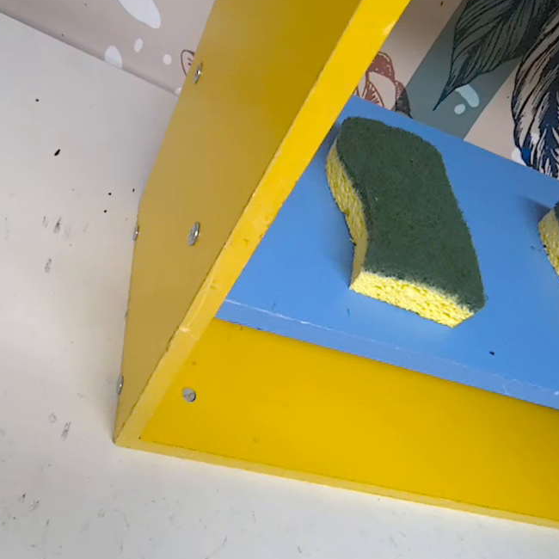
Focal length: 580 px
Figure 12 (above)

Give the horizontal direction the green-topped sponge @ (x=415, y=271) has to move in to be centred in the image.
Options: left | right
left
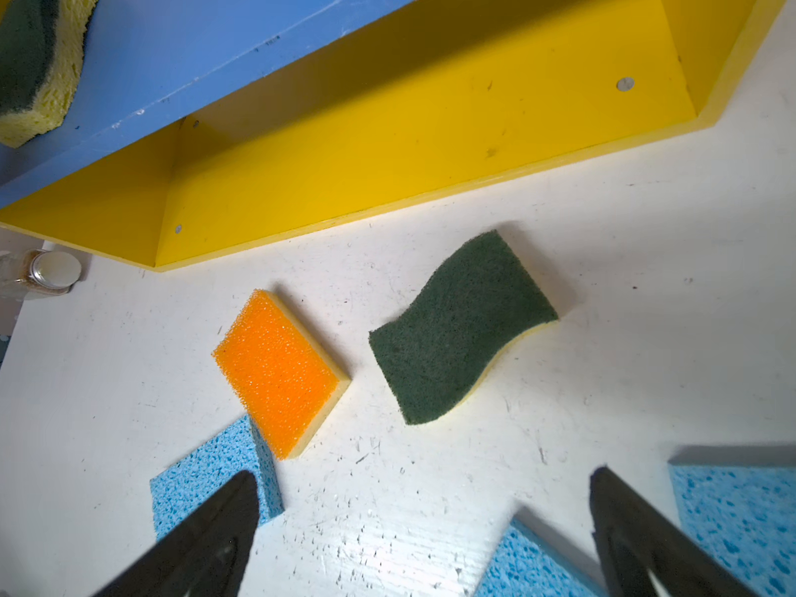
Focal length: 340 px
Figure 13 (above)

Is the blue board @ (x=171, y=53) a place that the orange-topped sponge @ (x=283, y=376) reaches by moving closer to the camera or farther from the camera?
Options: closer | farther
closer
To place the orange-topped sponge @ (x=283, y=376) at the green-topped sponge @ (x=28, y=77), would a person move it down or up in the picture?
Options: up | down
up
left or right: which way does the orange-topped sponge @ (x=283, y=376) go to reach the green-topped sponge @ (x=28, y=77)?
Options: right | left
left
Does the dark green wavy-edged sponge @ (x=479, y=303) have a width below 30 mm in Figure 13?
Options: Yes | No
No
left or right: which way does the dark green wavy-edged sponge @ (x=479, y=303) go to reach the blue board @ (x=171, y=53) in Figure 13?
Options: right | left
left
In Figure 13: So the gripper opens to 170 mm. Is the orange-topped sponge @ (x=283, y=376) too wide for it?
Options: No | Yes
No
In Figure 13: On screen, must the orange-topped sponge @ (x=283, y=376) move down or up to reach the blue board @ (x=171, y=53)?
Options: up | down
up
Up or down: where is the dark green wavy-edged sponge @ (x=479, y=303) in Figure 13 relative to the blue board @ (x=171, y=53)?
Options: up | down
down
